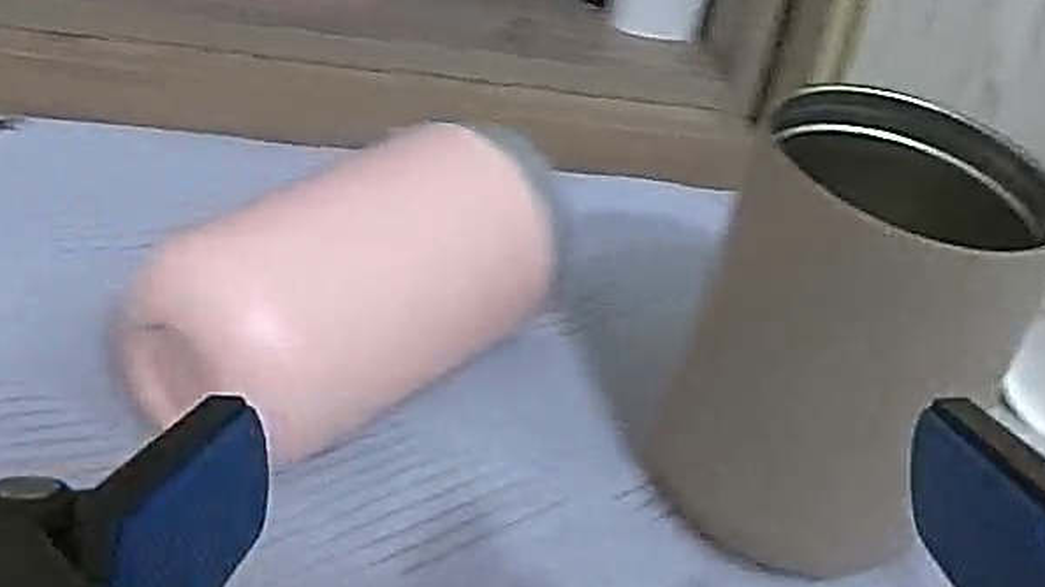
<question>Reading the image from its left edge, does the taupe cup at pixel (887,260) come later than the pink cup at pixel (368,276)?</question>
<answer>yes</answer>
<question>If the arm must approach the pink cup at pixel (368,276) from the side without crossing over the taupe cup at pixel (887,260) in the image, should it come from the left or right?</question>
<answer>left</answer>
